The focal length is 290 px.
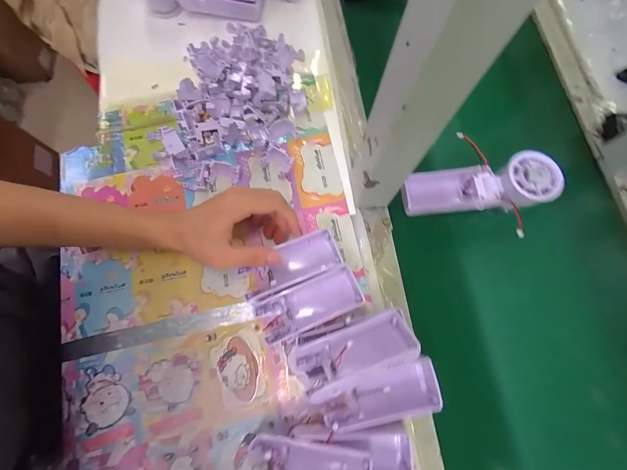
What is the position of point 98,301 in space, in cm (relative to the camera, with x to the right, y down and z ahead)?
(-23.3, 7.2, 31.8)

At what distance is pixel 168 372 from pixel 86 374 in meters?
0.083

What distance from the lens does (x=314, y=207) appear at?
344mm

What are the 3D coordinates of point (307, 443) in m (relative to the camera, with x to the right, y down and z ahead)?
(-0.006, 0.186, 0.261)

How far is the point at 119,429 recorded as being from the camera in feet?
0.940

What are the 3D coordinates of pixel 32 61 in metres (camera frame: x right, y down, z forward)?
(-1.098, -0.678, 1.147)

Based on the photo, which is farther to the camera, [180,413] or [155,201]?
[155,201]

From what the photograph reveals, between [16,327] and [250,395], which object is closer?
[250,395]

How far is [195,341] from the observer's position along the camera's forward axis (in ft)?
1.014

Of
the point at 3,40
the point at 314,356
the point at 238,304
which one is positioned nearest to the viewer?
the point at 314,356

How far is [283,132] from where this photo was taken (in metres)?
0.369

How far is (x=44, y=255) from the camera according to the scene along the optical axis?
0.433 m

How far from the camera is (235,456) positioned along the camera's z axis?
283 millimetres

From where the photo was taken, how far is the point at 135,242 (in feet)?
0.967

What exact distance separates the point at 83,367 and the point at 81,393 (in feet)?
0.078

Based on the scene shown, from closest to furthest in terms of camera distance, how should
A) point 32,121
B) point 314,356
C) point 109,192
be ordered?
point 314,356, point 109,192, point 32,121

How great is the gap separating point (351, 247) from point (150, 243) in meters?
0.211

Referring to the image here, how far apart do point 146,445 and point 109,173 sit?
304mm

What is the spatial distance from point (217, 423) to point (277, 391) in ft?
0.214

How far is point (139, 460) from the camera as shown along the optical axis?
0.280m

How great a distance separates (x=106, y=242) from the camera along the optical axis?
29.2 centimetres

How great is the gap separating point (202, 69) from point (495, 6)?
13.94 inches

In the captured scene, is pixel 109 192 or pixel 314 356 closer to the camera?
pixel 314 356
